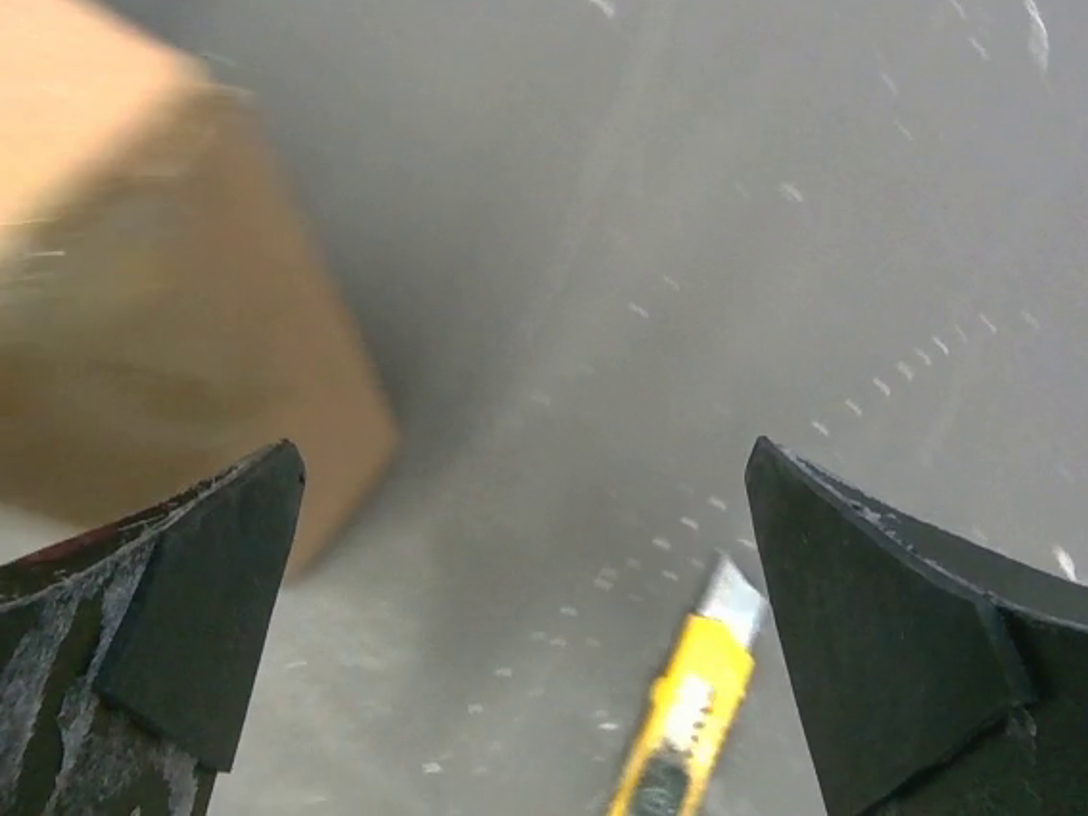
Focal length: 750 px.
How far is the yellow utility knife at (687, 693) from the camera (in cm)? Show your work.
Real size ≈ 2.7 cm
Opposite edges: (656, 681), (735, 712)
Apparent size = √((735 − 656)² + (712 − 681)²) = 85 px
Distance = focal length × real size / apparent size = 750 × 2.7 / 85 = 23.8 cm
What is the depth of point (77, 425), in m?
0.121
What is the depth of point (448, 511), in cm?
25.8
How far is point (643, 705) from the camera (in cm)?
24.1
